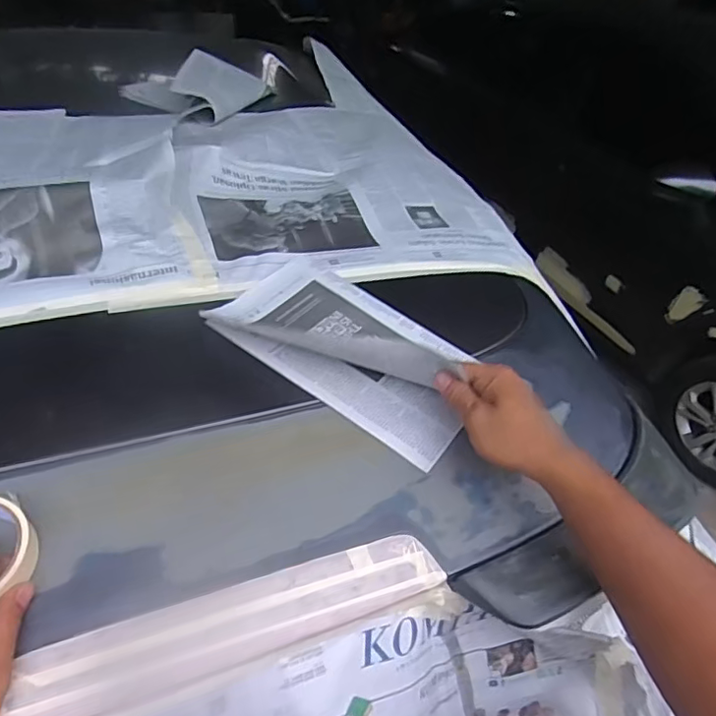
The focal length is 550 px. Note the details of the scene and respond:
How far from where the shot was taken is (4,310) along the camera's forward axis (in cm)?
56.7

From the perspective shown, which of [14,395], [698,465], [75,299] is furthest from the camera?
[698,465]

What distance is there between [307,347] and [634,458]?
38.1cm

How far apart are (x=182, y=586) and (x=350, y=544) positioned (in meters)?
0.135

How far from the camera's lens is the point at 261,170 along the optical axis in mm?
843

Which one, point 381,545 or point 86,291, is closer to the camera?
point 381,545

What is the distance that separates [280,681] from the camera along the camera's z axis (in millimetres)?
411

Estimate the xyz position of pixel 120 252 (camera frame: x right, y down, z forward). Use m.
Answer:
(-0.279, -0.124, 0.642)

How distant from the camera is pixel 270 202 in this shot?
0.800 meters

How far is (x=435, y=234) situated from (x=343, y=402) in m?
0.377

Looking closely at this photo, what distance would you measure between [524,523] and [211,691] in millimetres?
293

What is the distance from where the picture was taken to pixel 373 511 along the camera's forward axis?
48.0 centimetres

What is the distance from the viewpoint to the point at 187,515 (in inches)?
17.28

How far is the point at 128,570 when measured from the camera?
16.20 inches

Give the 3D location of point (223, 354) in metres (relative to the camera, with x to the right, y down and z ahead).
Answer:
(-0.140, -0.004, 0.569)

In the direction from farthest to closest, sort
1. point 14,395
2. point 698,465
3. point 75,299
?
point 698,465
point 75,299
point 14,395

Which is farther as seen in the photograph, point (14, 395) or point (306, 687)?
point (14, 395)

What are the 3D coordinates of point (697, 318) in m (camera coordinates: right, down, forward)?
(1.435, -0.168, 2.311)

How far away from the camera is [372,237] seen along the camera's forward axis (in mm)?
772

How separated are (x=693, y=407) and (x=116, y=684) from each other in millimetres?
2593

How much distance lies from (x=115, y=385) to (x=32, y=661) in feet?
0.860

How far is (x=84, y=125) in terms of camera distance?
2.807 feet

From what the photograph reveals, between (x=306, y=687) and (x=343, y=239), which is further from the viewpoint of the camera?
(x=343, y=239)
